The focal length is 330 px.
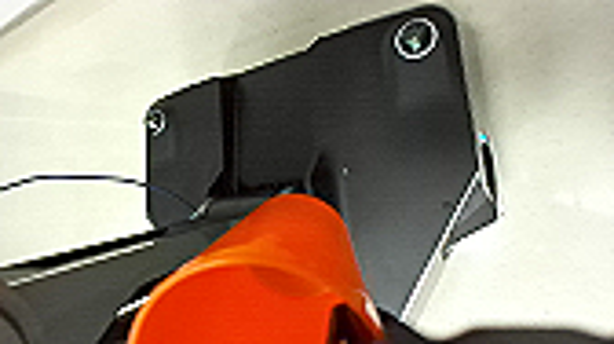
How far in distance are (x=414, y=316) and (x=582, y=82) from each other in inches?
20.01

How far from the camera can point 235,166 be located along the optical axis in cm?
64.1

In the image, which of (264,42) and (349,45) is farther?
(264,42)

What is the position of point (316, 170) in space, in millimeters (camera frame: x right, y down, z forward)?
(15, -3, 500)

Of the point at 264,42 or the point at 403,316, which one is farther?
the point at 264,42

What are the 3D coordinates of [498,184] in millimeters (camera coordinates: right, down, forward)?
(376, 25, 643)

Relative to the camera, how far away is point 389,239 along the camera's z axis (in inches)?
17.90

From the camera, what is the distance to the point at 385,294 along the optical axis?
45.3 cm

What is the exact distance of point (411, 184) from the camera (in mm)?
448

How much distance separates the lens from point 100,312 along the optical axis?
0.718 ft

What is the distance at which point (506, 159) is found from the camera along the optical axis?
0.64 metres

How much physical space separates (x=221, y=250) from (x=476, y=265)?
681 millimetres

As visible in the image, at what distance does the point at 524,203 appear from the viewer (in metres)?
0.63

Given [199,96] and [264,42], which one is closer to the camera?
[199,96]

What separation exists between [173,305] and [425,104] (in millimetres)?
415

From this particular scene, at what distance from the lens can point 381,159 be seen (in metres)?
0.47

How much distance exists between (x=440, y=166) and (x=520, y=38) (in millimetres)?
389

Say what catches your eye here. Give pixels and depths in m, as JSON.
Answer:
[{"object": "orange cup", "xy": [261, 276], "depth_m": 0.152}]
